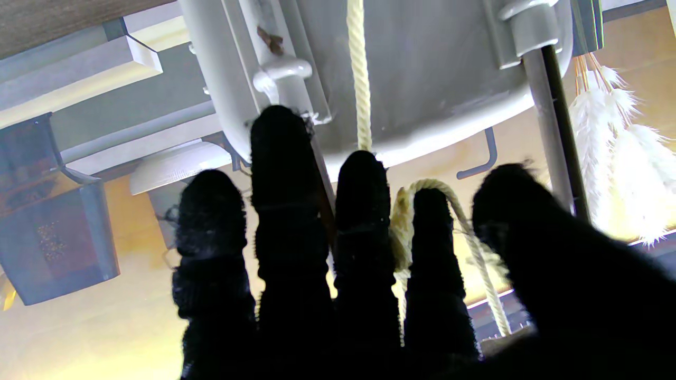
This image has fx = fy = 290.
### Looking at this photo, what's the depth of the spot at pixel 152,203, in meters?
0.421 meters.

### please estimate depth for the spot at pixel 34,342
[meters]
0.420 meters.

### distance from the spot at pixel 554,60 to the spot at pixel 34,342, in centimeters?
68.1 centimeters.

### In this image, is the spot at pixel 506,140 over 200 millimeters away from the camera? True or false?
True.

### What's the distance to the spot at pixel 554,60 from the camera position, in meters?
0.126 meters.

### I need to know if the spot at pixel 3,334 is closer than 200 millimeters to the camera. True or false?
False.

